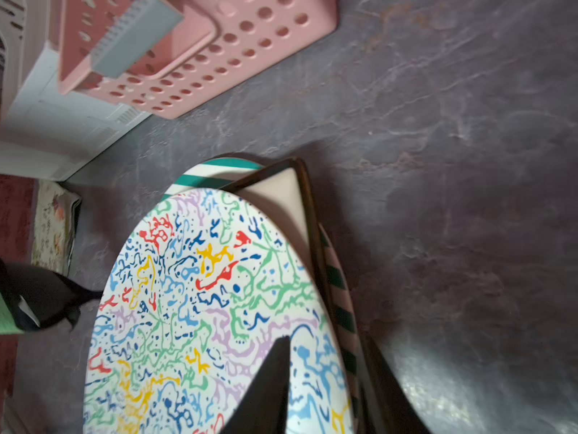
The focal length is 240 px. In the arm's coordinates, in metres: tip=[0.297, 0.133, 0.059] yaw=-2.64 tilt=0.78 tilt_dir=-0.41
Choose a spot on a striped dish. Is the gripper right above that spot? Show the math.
Striped dish: pixel (216, 166)
Going straight down, the gripper lands at: (338, 339)
Gap right in the image ≈ -0.125 m
Gap up in the image ≈ 0.098 m
Image right, in the arm's axes = (cos(yaw), sin(yaw)) = (cos(-2.64), sin(-2.64)) = (-0.877, -0.481)
Image up, in the arm's axes = (-sin(yaw), cos(yaw)) = (0.481, -0.877)
Move = gap right · image right + gap up · image up = -0.125 · (-0.877, -0.481) + 0.098 · (0.481, -0.877) = (0.157, -0.026) m
New position = tip + move = (0.297, 0.133) + (0.157, -0.026) = (0.454, 0.107) m
Distance to move = √(0.157² + (-0.026)²) = 0.159 m
Lined up (within 0.02 m)? 0.159 ≥ 0.02, so no
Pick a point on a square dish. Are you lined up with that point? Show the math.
Square dish: pixel (276, 191)
Going straight down, the gripper lands at: (338, 339)
Gap right in the image ≈ -0.044 m
Gap up in the image ≈ 0.067 m
Image right, in the arm's axes = (cos(yaw), sin(yaw)) = (cos(-2.64), sin(-2.64)) = (-0.877, -0.481)
Image up, in the arm's axes = (-sin(yaw), cos(yaw)) = (0.481, -0.877)
Move = gap right · image right + gap up · image up = -0.044 · (-0.877, -0.481) + 0.067 · (0.481, -0.877) = (0.071, -0.038) m
New position = tip + move = (0.297, 0.133) + (0.071, -0.038) = (0.368, 0.095) m
Distance to move = √(0.071² + (-0.038)²) = 0.081 m
Lined up (within 0.02 m)? 0.081 ≥ 0.02, so no
